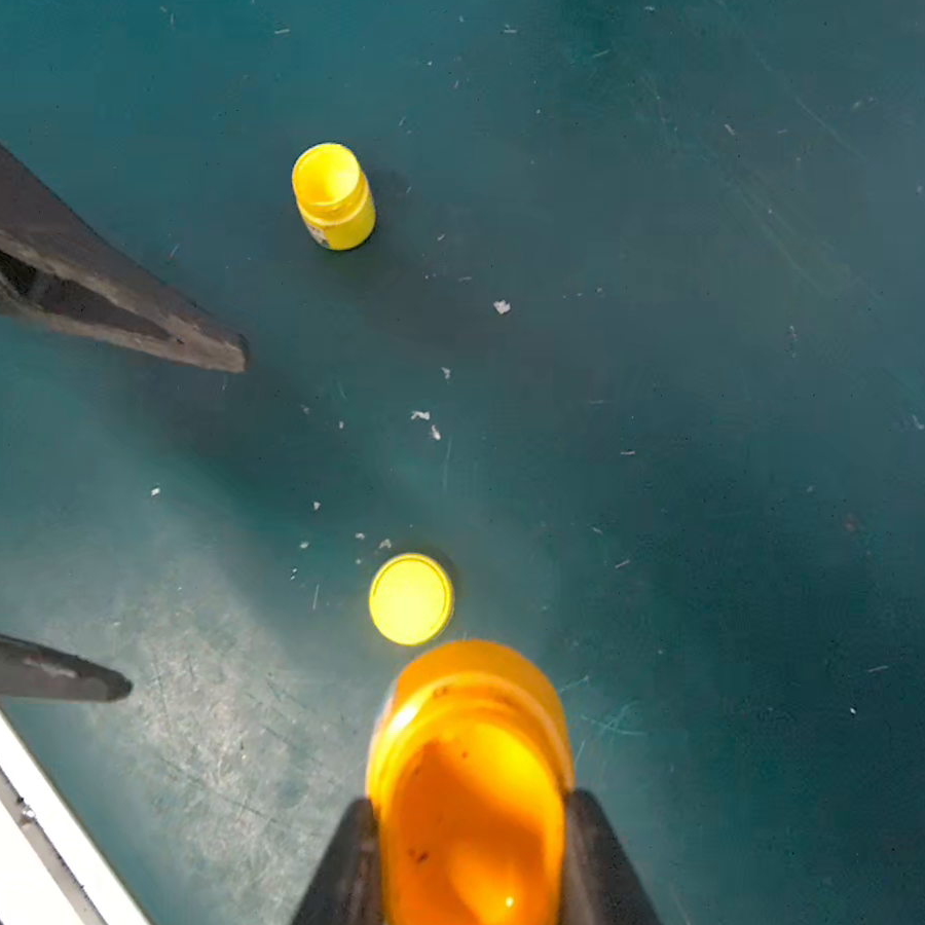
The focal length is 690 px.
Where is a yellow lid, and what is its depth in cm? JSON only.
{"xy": [410, 599], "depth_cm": 27.7}
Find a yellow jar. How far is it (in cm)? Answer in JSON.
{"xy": [472, 744], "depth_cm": 8.9}
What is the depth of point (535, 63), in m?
0.356
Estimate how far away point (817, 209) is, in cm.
32.4
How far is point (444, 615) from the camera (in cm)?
27.7
